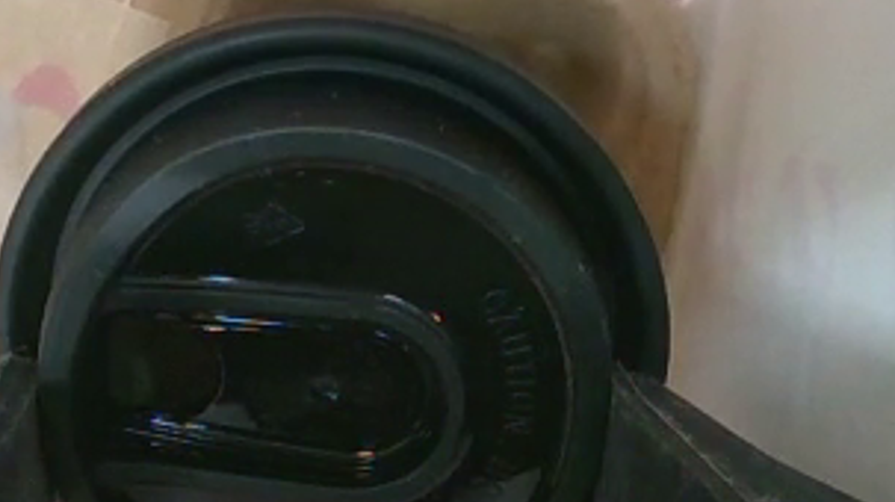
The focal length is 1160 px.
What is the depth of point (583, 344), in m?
0.14
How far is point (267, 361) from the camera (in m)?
0.14
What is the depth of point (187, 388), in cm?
14.2
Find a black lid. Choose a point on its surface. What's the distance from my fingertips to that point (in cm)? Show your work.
Where the fingertips would meet: pixel (328, 394), depth ≈ 14.9 cm
Black lid: pixel (329, 282), depth ≈ 13.6 cm
Forward = object depth − fingertip depth = 13.6 − 14.9 = -1.3 cm
Right of the fingertips ≈ 0.0 cm
Down from the fingertips ≈ -1.5 cm
Distance = √(forward² + right² + down²) = √((-1.3)² + 0.0² + (-1.5)²) = 2.0 cm
